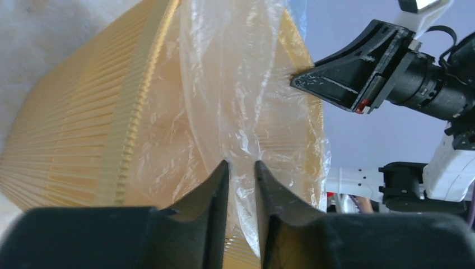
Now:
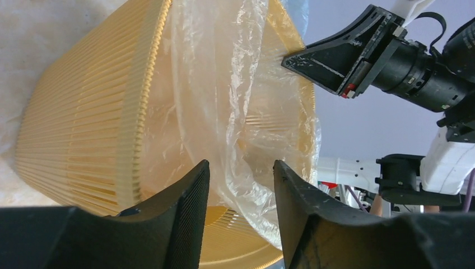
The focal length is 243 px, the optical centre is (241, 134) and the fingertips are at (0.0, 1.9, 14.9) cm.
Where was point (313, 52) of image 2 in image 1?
[324, 70]
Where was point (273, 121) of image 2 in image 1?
[279, 141]
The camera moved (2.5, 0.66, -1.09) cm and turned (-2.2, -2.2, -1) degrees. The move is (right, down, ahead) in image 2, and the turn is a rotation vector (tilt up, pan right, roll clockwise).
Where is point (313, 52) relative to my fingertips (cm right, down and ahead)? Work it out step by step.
In image 1: (324, 70)
Lens distortion: small
With the camera's turn undone = (324, 70) rotated by (2.2, 2.2, 1) degrees = (337, 61)
Parallax in x = 337 - 313 = 24 px
Pixels from centre = 337 - 241 = 96 px
Depth = (focal length * move right - pixels from centre * move ahead) / parallax = (243 * 2.5 - 96 * (-1.09)) / 24 = (607.5 - (-104.64)) / 24 = 712.14 / 24 = 29.7 cm
Right of the camera = (x - centre x) * depth / focal length = (313 - 241) * 29.7 / 243 = 8.8 cm
Down from the camera = (y - centre y) * depth / focal length = (52 - 134) * 29.7 / 243 = -10.0 cm
From the fingertips = (right, down, depth) - fingertips = (8.8, -10.0, 29.7) - (0.0, 1.9, 14.9) = (8.8, -11.9, 14.8) cm
Between the fingers? no
